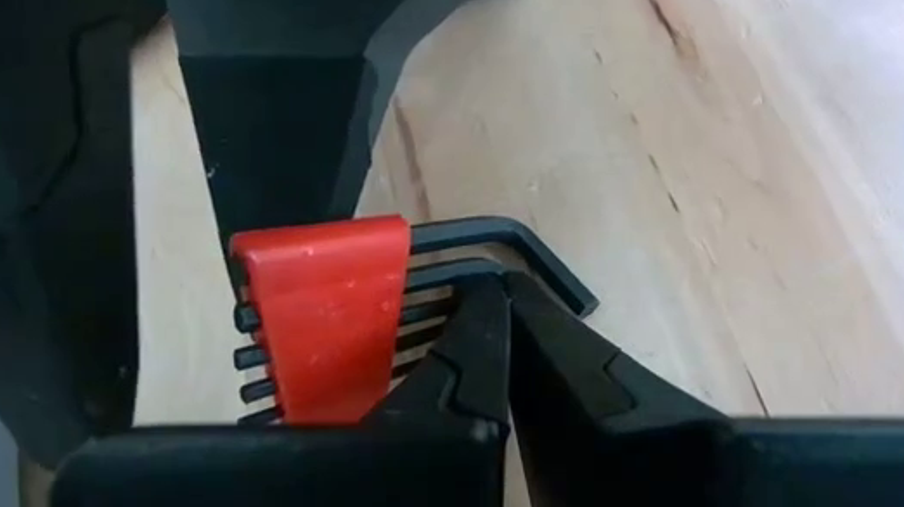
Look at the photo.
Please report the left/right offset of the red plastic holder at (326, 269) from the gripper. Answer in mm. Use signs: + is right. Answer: -32
